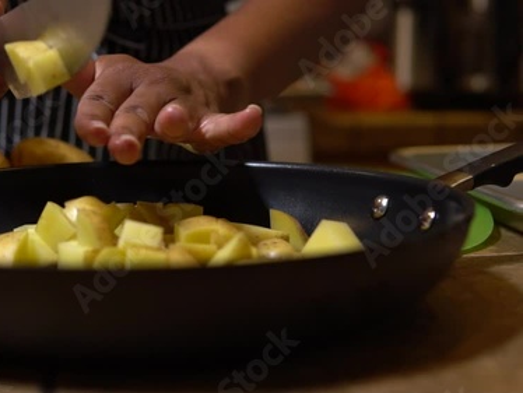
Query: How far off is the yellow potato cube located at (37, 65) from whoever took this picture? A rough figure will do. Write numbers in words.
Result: twenty-nine inches
